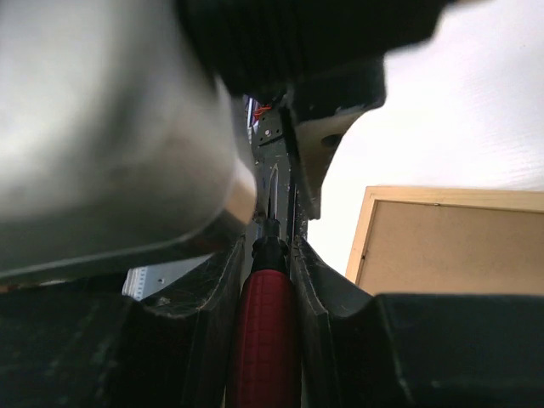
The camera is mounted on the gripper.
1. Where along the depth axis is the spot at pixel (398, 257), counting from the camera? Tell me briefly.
Roughly 0.332 m from the viewpoint.
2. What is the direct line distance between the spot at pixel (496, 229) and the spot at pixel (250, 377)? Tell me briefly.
Roughly 0.271 m in a straight line.
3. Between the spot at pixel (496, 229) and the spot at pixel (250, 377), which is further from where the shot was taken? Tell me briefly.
The spot at pixel (496, 229).
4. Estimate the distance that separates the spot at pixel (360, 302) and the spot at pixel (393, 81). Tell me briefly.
It comes to 0.394 m.
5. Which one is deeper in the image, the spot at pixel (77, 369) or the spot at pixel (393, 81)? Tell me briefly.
The more distant is the spot at pixel (393, 81).
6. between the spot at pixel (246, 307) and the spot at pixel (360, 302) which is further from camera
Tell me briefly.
Looks like the spot at pixel (246, 307).
